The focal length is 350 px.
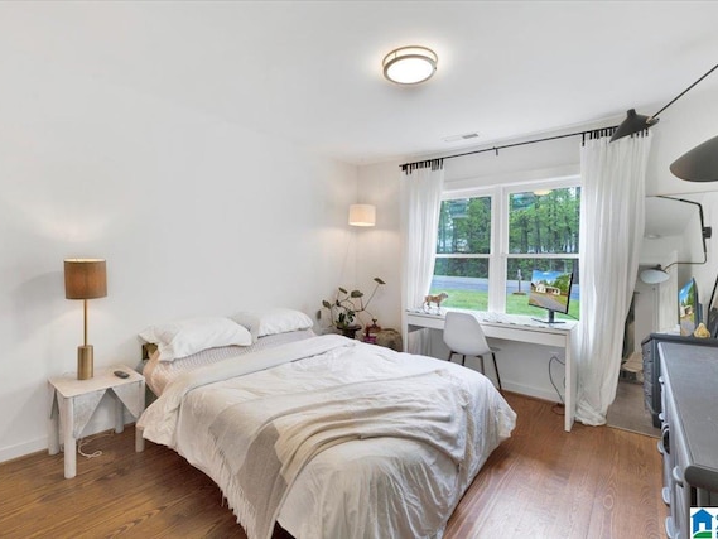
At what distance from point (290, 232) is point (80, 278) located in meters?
1.99

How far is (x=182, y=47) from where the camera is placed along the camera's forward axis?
83.1 inches

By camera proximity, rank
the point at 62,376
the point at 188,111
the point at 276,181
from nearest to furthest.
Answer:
1. the point at 62,376
2. the point at 188,111
3. the point at 276,181

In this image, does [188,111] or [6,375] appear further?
[188,111]

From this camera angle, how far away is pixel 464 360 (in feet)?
12.4

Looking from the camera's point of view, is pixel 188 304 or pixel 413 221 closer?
pixel 188 304

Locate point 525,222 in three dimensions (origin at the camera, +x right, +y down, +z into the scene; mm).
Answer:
(1711, -479, 3574)

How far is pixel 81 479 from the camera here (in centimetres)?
214

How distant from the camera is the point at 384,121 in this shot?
124 inches

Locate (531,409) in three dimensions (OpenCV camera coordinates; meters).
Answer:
(1.57, 1.27, 3.16)

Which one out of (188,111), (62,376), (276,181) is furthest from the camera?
(276,181)

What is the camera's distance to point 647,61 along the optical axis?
2.09m

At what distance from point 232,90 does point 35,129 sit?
4.17ft

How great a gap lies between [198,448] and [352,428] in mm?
956

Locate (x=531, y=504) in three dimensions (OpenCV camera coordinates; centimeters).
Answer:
(95, 129, 192)

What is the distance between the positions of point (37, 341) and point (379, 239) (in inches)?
131

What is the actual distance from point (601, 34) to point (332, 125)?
2096 millimetres

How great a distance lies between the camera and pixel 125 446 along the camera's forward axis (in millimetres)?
2522

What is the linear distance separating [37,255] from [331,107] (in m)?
2.31

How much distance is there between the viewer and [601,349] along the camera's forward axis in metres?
2.92

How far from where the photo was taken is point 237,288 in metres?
3.46

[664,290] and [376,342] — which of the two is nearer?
[664,290]

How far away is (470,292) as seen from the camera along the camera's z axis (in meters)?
3.95
